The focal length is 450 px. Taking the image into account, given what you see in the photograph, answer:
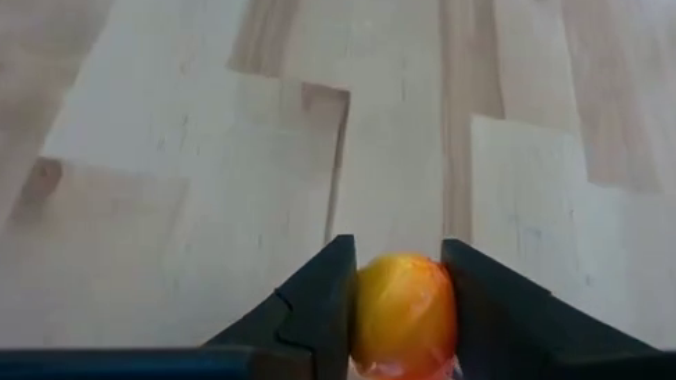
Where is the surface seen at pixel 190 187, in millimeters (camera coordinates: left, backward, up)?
(43, -134, 1)

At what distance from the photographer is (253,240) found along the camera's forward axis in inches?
5.11

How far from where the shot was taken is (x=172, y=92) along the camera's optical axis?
0.15 meters

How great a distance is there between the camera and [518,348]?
0.07 meters

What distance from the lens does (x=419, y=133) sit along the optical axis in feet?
0.50

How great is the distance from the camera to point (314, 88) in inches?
6.11

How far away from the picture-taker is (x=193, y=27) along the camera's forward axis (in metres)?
0.16

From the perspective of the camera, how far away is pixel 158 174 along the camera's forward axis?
135mm

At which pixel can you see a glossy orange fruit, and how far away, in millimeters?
(403, 319), 89 millimeters

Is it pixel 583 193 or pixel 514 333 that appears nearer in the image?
pixel 514 333

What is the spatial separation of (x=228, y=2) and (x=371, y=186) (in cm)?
8.9

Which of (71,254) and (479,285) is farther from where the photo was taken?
(71,254)

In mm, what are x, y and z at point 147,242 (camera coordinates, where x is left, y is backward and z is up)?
(52, -126, -14)

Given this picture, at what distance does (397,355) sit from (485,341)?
19 millimetres

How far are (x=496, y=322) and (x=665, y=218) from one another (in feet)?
0.39

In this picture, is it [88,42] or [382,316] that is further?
[88,42]

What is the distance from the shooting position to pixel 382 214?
0.14 m
